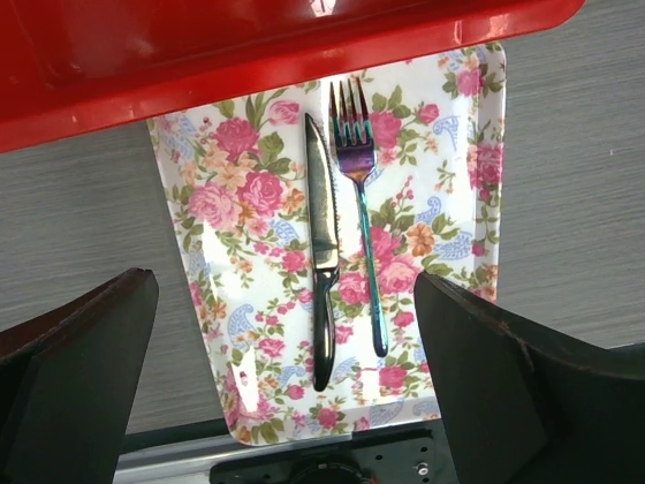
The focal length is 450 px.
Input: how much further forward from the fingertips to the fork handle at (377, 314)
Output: 3.2in
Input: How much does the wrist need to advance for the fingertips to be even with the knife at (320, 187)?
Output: 4.9in
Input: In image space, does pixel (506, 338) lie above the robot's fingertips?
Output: No
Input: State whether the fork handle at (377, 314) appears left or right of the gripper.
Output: Right
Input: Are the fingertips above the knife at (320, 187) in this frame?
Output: No
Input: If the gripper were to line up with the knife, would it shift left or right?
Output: Right
